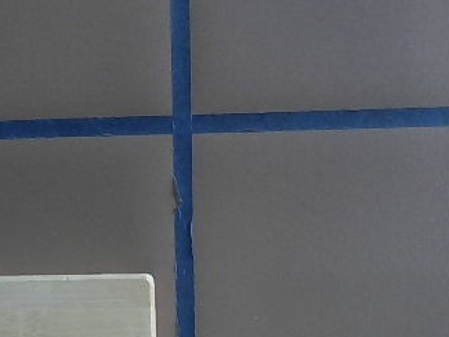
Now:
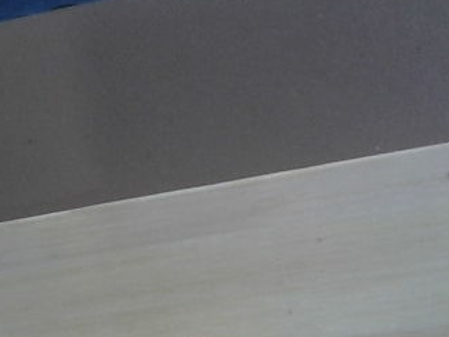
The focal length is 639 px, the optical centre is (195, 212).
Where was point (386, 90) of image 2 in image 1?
out of view
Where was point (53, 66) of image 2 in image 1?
out of view
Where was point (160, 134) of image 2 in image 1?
out of view
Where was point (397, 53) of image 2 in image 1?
out of view
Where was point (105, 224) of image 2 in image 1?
out of view
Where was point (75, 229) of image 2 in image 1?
out of view
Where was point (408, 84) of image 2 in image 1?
out of view
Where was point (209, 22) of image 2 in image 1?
out of view
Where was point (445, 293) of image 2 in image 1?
out of view
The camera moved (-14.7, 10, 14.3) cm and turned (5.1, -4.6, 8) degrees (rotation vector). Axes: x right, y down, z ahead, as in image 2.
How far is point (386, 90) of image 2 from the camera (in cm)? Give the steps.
Same point in image 1: out of view, so can't triangulate
Estimated depth ≈ 21.4 cm
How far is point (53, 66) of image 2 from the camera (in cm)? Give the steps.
Same point in image 1: out of view, so can't triangulate
Estimated depth ≈ 23.1 cm
